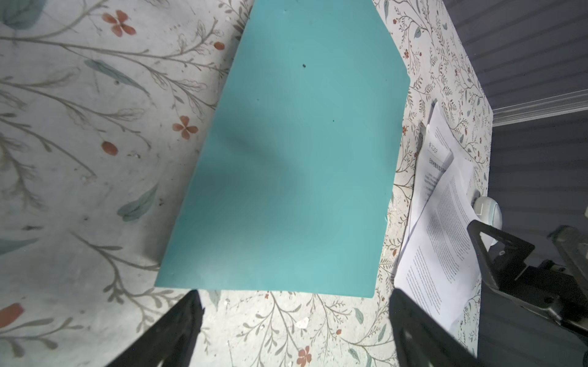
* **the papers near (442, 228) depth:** 0.393 meters
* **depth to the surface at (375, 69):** 0.248 meters
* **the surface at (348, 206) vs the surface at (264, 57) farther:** the surface at (348, 206)
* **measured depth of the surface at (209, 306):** 0.148 meters
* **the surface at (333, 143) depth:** 0.203 meters
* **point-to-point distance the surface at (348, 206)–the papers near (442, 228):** 0.287 meters
